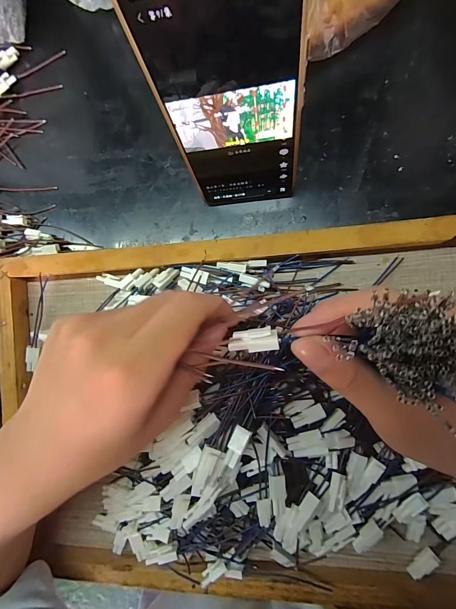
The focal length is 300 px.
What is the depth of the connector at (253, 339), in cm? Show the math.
Edges: (227, 344), (279, 338)
Physical size ≈ 2.6 cm
Apparent size = √((279 - 227)² + (344 - 338)²) = 52 px
Distance from the camera = focal length · physical size / apparent size = 300 · 2.6 / 52 = 15.0 cm
